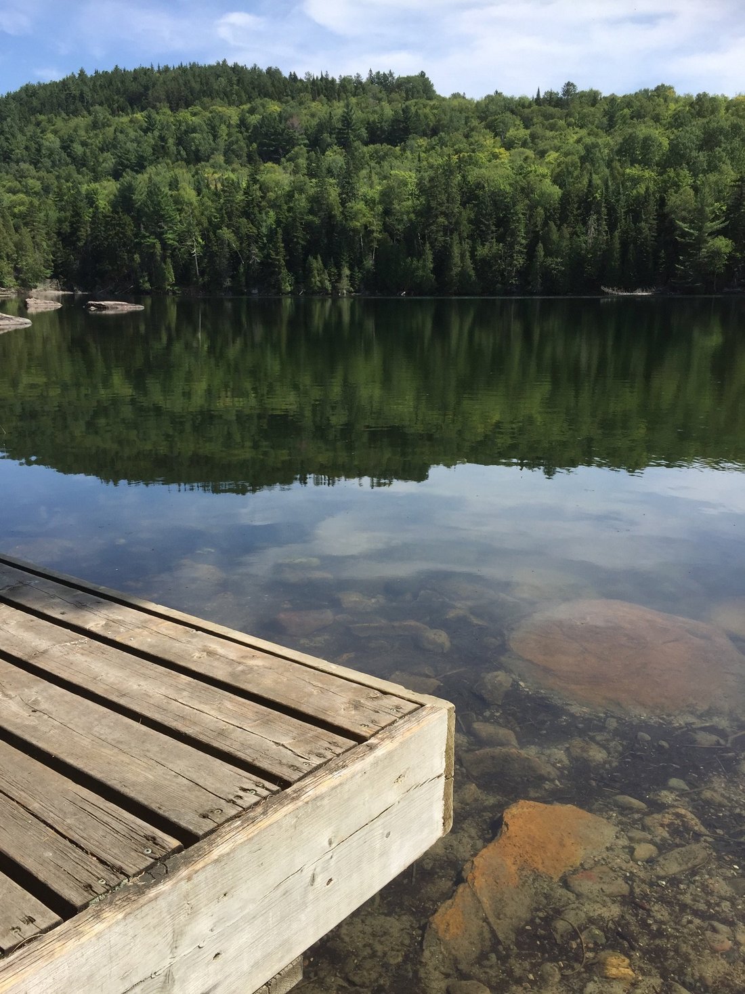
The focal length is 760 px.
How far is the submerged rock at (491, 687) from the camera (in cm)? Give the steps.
Opposite edges: (503, 671), (483, 700)
Physical span ~ 26.1 cm
Span in the image = sqrt((503 - 483)**2 + (700 - 671)**2) = 35 px
Depth = focal length * physical span / span in the image = 760 * 26.1 / 35 = 566.7 cm
